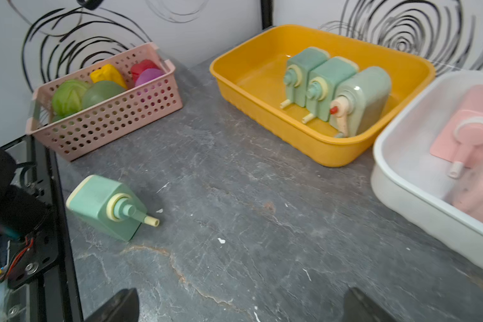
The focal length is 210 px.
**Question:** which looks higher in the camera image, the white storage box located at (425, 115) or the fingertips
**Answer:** the white storage box located at (425, 115)

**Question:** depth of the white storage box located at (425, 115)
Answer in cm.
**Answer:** 33.4

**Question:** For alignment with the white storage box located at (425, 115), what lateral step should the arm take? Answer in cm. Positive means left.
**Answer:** -28.8

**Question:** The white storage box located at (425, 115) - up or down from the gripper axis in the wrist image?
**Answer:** up

